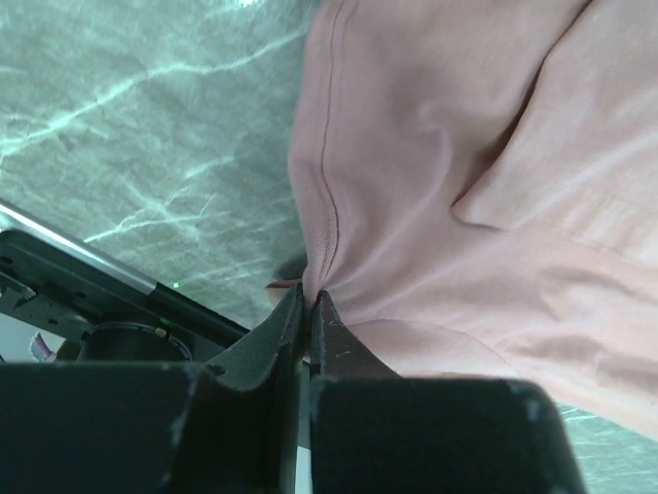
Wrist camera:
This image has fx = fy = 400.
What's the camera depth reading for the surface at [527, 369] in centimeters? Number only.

27.2

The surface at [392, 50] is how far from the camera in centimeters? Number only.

14.6

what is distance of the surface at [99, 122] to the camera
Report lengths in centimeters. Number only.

16.9

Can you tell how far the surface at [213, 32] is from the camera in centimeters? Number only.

14.5

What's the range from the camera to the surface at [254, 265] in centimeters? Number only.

23.2

